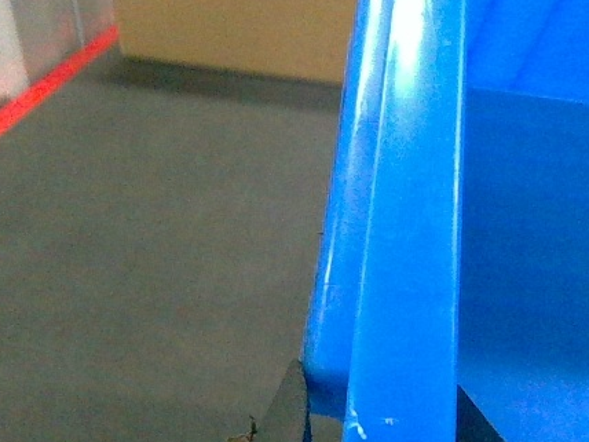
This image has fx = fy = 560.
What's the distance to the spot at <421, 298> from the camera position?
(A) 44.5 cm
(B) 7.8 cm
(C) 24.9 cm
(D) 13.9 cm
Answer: (B)
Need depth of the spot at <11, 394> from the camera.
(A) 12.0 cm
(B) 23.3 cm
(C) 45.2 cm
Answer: (C)
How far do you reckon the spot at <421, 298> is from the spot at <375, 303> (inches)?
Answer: 0.3 in.
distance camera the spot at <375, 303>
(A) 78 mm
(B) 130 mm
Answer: (A)
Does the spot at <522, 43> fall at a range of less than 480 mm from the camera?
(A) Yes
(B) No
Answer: (A)
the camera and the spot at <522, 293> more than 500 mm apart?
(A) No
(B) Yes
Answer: (A)
